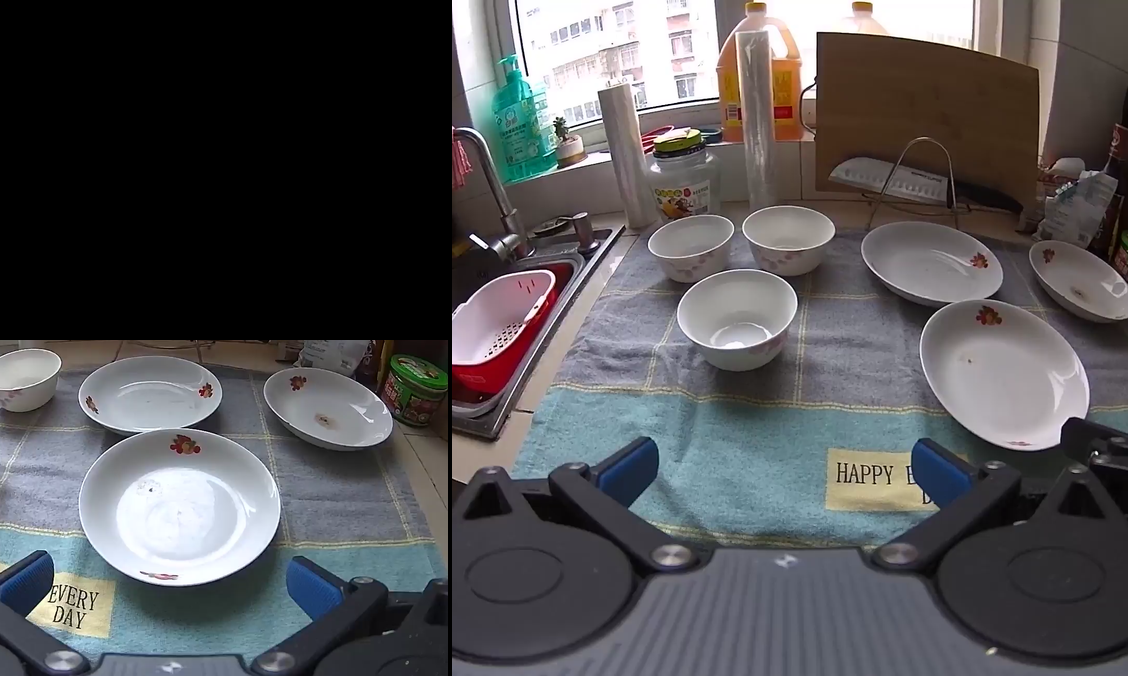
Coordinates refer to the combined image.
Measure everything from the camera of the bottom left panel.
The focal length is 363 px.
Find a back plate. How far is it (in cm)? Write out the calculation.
Pixel: (150, 394)
Opposite edges: (79, 403), (220, 383)
Size in the image = sqrt((220 - 79)^2 + (403 - 383)^2) = 142 px
True size ≈ 18.3 cm
Depth = focal length * true size / size in the image = 363 * 18.3 / 142 = 46.8 cm
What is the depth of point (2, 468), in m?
0.385
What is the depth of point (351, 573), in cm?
30.1
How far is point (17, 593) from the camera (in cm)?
10.0
